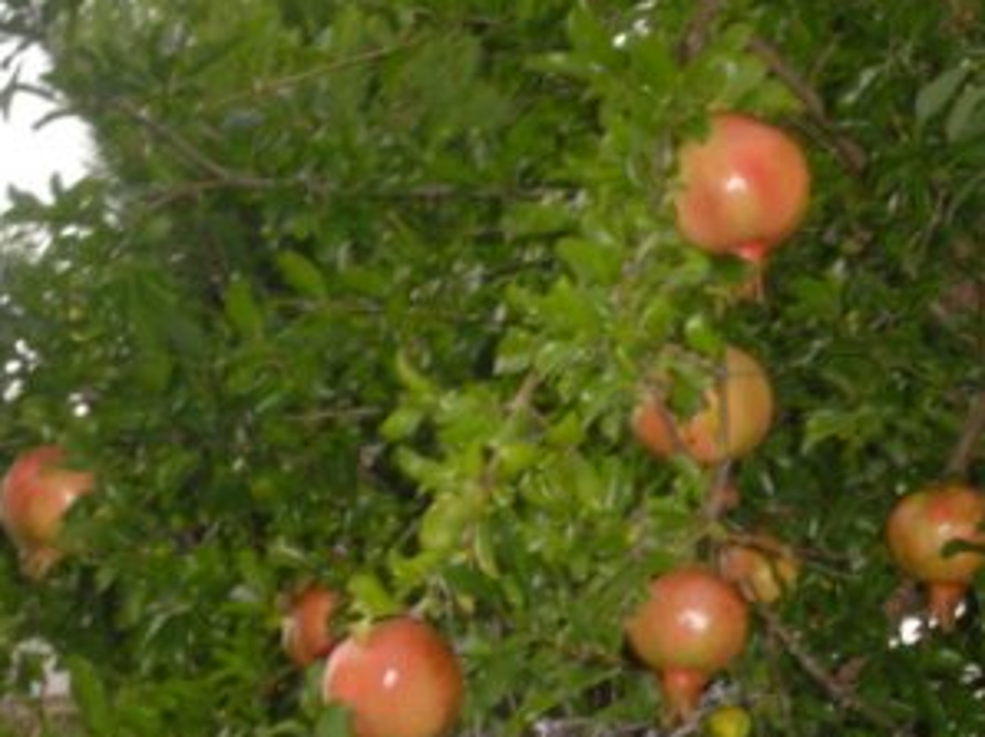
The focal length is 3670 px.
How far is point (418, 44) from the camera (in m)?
2.348
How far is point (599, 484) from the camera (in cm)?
209.6
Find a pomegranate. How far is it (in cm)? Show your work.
Position in the image: (742, 190)
Opposite edges: (738, 114), (755, 292)
Apparent size = √((755 − 738)² + (292 − 114)²) = 179 px
Actual size ≈ 10.2 cm
Depth = focal length × actual size / apparent size = 3670 × 10.2 / 179 = 209.1 cm
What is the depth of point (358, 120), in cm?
239.5
